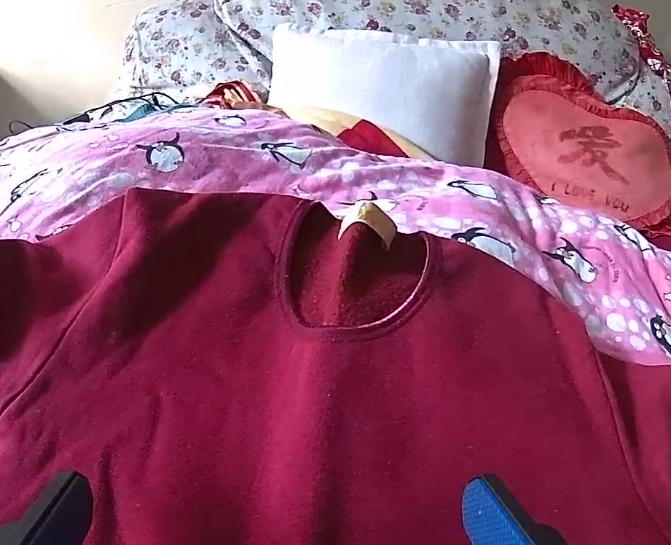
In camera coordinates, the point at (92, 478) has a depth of 17.3 cm.
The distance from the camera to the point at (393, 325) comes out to 22.1 cm.
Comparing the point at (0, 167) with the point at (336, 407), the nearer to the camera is the point at (336, 407).
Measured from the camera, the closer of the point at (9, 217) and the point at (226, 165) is the point at (9, 217).
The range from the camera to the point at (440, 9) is 74.1 cm.
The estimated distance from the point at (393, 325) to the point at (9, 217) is 30.8 cm.
